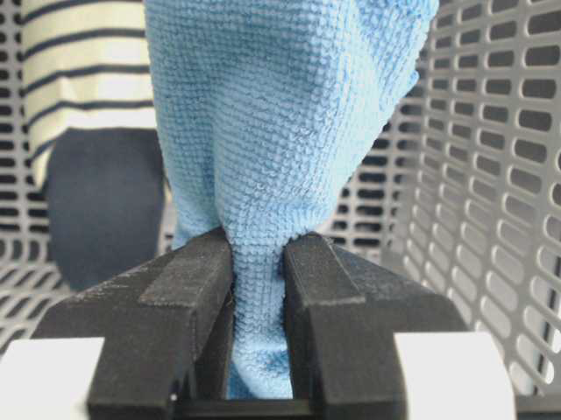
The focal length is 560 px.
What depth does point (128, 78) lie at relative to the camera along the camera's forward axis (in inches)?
12.15

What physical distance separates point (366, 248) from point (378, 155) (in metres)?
0.071

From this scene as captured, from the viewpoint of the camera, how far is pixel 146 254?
0.358 meters

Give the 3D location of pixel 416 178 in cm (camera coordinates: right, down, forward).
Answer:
(9.6, -1.9, 36.5)

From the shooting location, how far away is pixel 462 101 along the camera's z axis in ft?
1.006

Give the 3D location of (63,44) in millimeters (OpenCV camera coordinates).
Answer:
(-111, -87, 298)

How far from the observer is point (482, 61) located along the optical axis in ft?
0.937

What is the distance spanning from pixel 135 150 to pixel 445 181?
0.190 metres

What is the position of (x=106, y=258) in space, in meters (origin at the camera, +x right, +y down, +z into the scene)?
(-0.105, 0.033, 0.357)

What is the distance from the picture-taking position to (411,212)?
0.375 metres

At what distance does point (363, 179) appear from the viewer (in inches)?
15.21

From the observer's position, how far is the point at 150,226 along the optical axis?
355 millimetres

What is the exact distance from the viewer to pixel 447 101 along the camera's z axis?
321mm

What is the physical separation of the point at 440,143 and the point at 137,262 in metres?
0.204

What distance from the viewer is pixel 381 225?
0.400 metres
